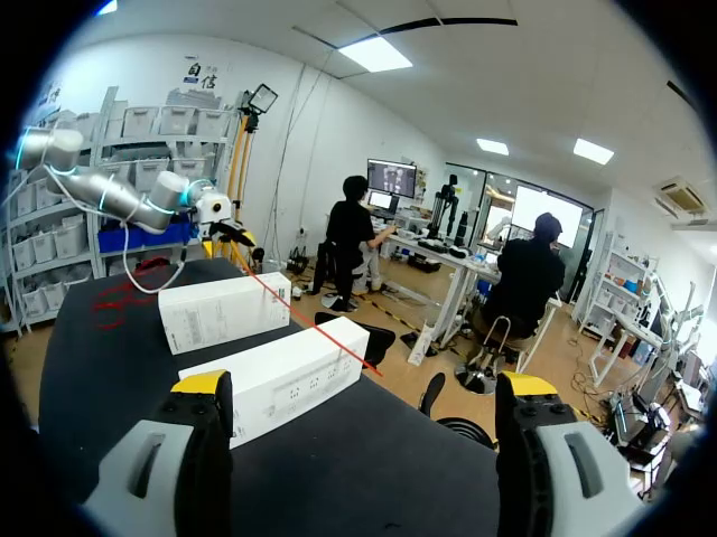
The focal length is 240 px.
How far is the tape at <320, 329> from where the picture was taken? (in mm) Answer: Looks like 342 millimetres.
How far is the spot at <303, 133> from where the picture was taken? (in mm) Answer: Looks like 2439 millimetres.
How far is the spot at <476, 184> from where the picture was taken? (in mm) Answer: Looks like 5086 millimetres.
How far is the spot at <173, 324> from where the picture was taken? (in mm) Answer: Looks like 306 millimetres.
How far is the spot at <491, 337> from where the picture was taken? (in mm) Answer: Looks like 1261 millimetres.
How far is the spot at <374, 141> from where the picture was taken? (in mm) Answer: Looks like 3383 millimetres.
